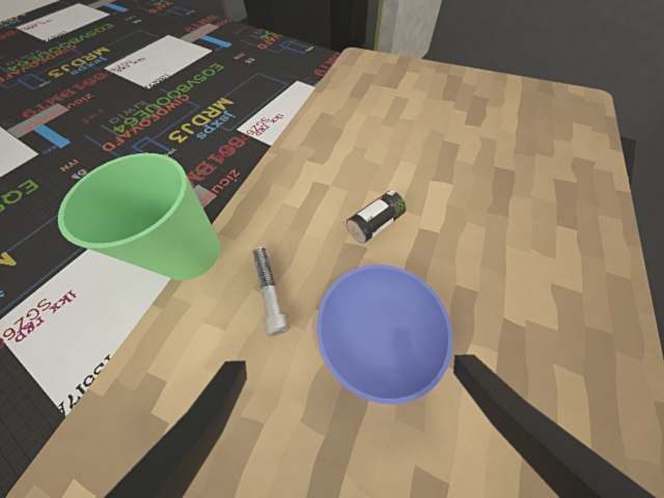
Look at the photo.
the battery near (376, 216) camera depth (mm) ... 211
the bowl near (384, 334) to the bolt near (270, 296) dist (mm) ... 91
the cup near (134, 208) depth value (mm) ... 194
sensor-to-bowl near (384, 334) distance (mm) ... 185
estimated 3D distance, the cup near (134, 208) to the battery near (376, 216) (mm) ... 194
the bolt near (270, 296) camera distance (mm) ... 190
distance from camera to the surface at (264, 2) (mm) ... 1156
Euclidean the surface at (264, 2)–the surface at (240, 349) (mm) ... 1583
